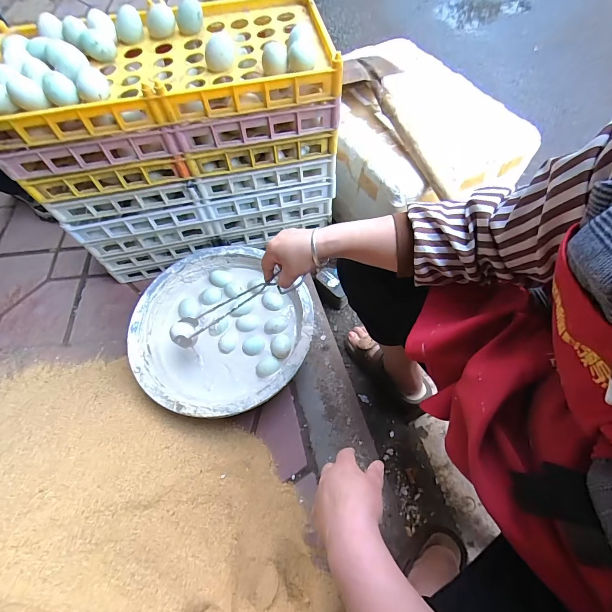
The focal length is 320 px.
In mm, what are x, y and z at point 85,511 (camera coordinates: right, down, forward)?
(-342, 318, 500)

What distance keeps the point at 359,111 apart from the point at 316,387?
70.6 cm

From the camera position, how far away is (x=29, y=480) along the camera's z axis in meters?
0.52

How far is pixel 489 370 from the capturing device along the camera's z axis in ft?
1.12

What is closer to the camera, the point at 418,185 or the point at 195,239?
the point at 418,185

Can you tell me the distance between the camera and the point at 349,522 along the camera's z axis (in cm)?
28.9

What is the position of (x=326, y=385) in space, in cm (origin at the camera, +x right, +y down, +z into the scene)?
(4.6, 18.0, 72.6)

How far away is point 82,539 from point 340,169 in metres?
0.90

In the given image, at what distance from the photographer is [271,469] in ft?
2.13

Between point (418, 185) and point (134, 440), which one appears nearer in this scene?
point (134, 440)

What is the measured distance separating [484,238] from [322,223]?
20.53 inches

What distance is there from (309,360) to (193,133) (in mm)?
516

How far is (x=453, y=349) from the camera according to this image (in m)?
0.40

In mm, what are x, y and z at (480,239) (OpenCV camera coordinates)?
(197, -76, 364)

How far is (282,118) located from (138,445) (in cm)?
65.6

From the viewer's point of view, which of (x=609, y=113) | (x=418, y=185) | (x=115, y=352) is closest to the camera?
(x=418, y=185)

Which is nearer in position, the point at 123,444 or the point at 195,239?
the point at 123,444

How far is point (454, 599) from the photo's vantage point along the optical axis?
1.033 feet

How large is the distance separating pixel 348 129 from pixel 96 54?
1.734 ft

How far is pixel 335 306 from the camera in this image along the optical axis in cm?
92.1

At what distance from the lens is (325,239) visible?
1.415 ft

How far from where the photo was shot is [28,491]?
0.51 meters

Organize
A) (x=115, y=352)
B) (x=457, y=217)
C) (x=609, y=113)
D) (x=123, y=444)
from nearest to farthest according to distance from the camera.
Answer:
(x=457, y=217) < (x=123, y=444) < (x=115, y=352) < (x=609, y=113)
